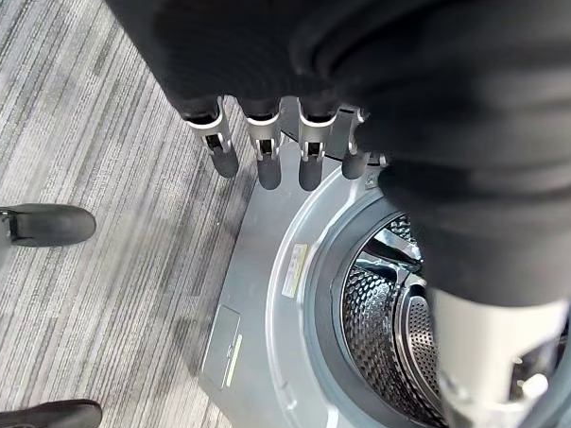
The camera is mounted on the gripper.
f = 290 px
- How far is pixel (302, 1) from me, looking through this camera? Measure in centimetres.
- 5.3 cm
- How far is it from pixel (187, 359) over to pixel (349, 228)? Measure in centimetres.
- 42.8 cm
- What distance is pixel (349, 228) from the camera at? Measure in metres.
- 0.454 m
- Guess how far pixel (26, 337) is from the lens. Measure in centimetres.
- 45.6 cm
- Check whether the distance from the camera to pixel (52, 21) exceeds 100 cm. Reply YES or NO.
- NO
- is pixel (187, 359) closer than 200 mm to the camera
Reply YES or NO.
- NO
